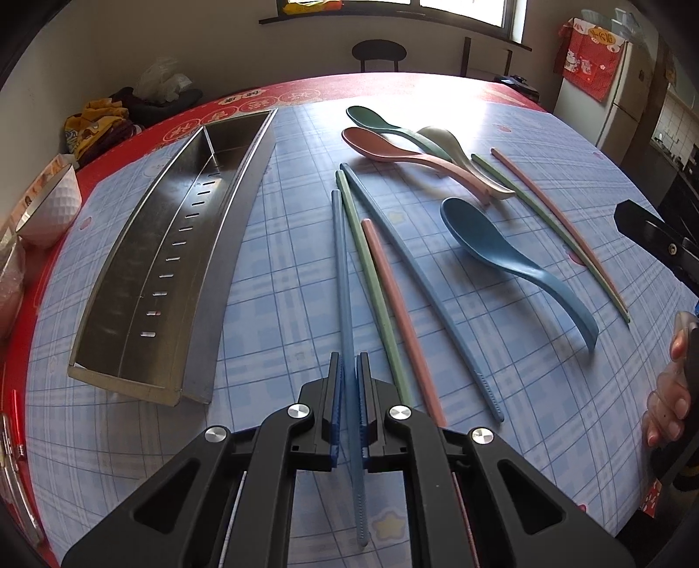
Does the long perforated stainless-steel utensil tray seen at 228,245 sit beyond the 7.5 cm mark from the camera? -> Yes.
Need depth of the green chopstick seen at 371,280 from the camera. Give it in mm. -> 155 mm.
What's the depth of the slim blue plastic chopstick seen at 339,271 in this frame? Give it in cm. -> 16.2 cm.
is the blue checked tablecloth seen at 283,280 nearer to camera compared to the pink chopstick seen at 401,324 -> No.
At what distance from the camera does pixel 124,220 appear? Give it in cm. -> 21.2 cm.
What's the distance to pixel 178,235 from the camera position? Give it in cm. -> 18.9 cm.
